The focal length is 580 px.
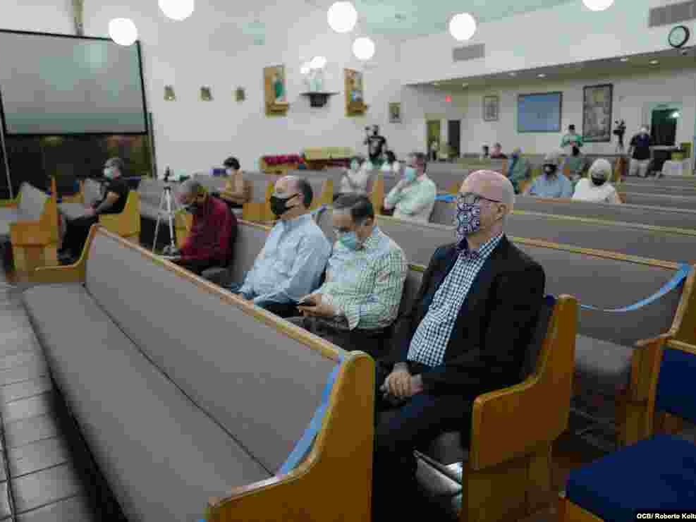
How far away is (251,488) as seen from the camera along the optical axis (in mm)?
1360

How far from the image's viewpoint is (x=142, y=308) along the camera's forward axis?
2.82 meters

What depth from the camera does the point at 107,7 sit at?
10.3 meters

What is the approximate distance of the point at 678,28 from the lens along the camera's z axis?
10.4 meters

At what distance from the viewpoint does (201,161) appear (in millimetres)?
12128

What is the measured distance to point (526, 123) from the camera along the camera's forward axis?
1545 cm

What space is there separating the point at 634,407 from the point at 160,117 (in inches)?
421

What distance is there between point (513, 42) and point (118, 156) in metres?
8.80

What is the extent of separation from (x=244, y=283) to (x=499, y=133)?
14127 mm

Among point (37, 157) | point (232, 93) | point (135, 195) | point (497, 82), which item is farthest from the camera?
point (497, 82)

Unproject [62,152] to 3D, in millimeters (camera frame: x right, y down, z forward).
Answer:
(-4892, -1866, 9975)

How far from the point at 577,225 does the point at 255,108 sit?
1035cm

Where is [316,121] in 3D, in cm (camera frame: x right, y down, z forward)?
(-75, -335, 1403)

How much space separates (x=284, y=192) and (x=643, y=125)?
40.2 ft

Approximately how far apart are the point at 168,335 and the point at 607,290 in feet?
6.38

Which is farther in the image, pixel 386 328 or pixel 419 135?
pixel 419 135

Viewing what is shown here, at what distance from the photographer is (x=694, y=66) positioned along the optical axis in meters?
12.2

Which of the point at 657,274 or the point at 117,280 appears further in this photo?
the point at 117,280

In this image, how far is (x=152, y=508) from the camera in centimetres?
153

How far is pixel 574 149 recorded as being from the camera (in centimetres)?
1137

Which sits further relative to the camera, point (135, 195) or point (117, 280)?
point (135, 195)

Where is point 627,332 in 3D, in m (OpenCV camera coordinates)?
(1.25, 0.32, 2.63)

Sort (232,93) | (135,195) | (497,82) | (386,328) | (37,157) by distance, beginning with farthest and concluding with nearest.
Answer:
(497,82) → (232,93) → (37,157) → (135,195) → (386,328)
